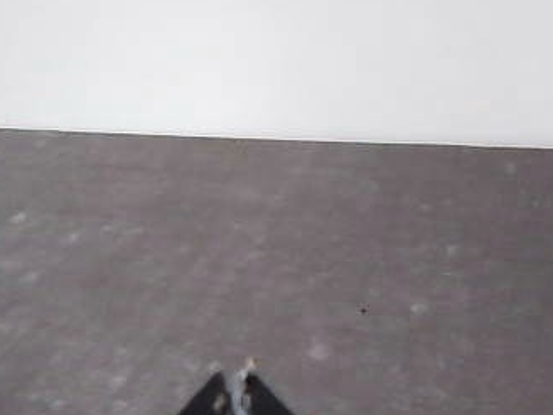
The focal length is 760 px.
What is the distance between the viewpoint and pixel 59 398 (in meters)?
0.522

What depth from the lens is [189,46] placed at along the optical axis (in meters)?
0.825

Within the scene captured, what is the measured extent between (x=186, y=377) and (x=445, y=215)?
0.942 ft

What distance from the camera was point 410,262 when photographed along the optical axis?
0.628 metres

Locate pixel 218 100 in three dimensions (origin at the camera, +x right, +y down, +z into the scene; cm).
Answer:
(-6.5, -11.9, 84.9)

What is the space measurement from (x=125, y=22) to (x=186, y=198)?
21.8 cm

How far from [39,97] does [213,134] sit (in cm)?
22.0

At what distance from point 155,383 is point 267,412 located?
435 millimetres

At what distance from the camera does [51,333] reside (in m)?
0.585

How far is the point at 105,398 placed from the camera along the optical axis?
0.518m

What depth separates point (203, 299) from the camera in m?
0.608

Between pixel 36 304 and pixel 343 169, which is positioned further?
pixel 343 169

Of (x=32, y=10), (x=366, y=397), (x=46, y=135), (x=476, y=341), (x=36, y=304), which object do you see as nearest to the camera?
(x=366, y=397)

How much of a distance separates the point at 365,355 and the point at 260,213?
220 millimetres

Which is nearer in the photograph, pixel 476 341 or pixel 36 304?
pixel 476 341

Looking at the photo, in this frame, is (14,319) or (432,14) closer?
(14,319)

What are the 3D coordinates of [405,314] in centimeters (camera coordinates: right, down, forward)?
(9.6, 8.0, 57.1)

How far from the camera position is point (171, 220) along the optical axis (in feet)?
2.366

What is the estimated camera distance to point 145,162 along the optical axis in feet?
2.727

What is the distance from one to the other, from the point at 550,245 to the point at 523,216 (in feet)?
0.152

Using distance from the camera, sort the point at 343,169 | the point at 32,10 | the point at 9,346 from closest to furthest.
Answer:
the point at 9,346, the point at 343,169, the point at 32,10

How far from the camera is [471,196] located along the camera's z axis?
71.1cm

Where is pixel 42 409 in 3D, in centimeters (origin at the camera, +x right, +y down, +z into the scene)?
(-16.2, 14.0, 51.4)
